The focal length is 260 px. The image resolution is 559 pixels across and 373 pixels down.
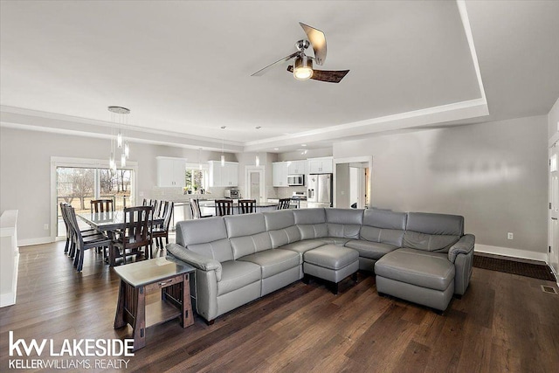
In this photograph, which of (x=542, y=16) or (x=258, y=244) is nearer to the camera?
(x=542, y=16)

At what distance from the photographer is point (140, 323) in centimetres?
219

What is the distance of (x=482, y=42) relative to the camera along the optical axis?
2.16 metres

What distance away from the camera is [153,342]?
226cm

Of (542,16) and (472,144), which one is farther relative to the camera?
(472,144)

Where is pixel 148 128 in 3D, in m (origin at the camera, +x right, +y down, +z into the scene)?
(-3.29, -1.45, 6.51)

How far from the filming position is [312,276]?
3525mm

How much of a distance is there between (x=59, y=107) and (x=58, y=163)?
1913 millimetres

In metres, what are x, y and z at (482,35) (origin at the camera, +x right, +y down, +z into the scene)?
(1.61, -1.20, 2.05)

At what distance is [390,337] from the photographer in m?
2.34

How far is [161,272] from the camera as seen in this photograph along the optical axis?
2449mm

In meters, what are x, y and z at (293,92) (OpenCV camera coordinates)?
(0.22, -1.47, 4.02)

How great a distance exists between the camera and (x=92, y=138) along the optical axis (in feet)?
21.2

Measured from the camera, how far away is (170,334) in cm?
239

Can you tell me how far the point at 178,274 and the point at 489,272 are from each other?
4503 mm

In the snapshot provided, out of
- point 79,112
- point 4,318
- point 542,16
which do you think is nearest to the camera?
point 542,16

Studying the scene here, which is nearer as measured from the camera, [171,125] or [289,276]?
[289,276]

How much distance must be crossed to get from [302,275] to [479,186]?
4.08 meters

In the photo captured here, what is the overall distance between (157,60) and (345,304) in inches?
140

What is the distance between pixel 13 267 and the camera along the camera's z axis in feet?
9.78

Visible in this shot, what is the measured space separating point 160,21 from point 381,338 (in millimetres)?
3421

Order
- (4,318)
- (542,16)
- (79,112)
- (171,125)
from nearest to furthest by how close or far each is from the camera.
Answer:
(542,16) → (4,318) → (79,112) → (171,125)

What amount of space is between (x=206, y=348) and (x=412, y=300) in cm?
222
